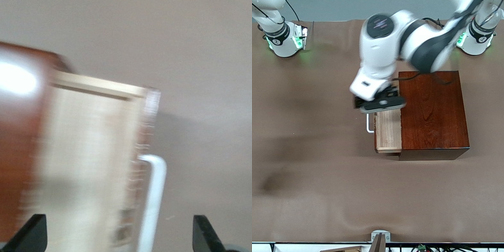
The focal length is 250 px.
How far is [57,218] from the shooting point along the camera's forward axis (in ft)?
1.003

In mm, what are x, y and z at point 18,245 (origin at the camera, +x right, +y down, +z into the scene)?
(-51, 56, 116)

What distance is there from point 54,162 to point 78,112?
68 millimetres

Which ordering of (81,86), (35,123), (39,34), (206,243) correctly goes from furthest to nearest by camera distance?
1. (39,34)
2. (81,86)
3. (35,123)
4. (206,243)

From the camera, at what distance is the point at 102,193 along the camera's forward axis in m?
0.310

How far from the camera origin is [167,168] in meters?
0.474

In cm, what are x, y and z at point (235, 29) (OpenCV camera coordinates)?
(21.1, -18.5, 47.4)

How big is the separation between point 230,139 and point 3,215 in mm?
402

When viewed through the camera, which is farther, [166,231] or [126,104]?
[166,231]

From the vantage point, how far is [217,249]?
4.37 inches

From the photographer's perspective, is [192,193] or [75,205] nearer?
[75,205]

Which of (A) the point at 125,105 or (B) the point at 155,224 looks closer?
(A) the point at 125,105

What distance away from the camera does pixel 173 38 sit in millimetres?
471

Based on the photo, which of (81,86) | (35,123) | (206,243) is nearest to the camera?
(206,243)

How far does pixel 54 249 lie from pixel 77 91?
0.653 feet

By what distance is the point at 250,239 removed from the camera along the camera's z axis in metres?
0.478

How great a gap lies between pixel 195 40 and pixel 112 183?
0.321 metres

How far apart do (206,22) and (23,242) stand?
1.571 ft

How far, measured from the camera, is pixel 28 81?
0.253 meters

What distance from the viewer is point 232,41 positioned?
1.555ft

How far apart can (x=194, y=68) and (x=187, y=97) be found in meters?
0.058

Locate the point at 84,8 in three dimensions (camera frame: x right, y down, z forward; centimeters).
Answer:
(-7.7, -21.7, 46.6)

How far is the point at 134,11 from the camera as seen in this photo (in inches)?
18.45
